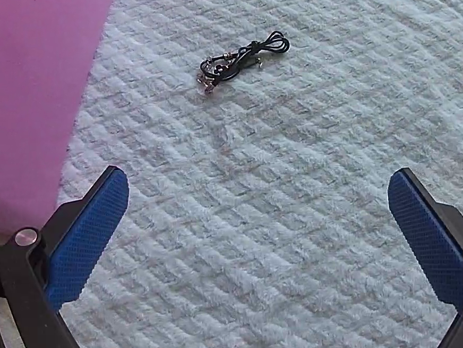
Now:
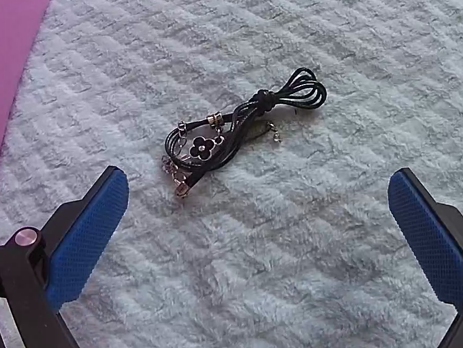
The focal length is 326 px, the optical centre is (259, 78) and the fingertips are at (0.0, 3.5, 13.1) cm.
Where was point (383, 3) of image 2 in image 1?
[329, 0]
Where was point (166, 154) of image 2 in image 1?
[201, 72]
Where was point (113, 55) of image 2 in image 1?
[165, 23]
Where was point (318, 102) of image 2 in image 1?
[284, 49]
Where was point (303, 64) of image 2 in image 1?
[277, 30]
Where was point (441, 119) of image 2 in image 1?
[361, 64]
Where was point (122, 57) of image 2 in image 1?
[171, 25]
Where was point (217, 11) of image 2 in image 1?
[228, 2]
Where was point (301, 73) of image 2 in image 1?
[275, 33]
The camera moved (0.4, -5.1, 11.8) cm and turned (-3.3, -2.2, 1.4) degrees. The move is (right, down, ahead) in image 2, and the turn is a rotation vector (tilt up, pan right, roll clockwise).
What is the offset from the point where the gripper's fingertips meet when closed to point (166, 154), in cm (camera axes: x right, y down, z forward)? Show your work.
In image 1: (201, 72)
Lens distortion: small
Without the rotation = (201, 72) rotated by (3.3, 2.2, -1.4) degrees = (213, 55)
Shift in y = 55 - 154 = -99 px
Pixels from centre = 55 - 78 = -23 px
Depth = (focal length · move down - pixels from centre · move ahead) / shift = (326 · (-5.1) - (-23) · 11.8) / (-99) = (-1662.6 - (-271.4)) / (-99) = -1391.2 / (-99) = 14.1 cm
Right of the camera ≈ -4.2 cm
Down from the camera ≈ 3.4 cm
Offset = (right, down, depth) - fingertips = (-4.2, 3.4, 14.1) - (0.0, 3.5, 13.1) = (-4.2, -0.1, 1.0) cm
Would the fingertips close on that exact spot? maybe
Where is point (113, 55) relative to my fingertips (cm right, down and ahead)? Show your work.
In image 1: (165, 23)
Lens distortion: too large to triangulate
Estimated depth ≈ 16.3 cm
Right of the camera ≈ -7.8 cm
Down from the camera ≈ -1.2 cm
Offset = (right, down, depth) - fingertips = (-7.8, -1.2, 16.3) - (0.0, 3.5, 13.1) = (-7.8, -4.7, 3.2) cm
Would the fingertips close on that exact spot? no
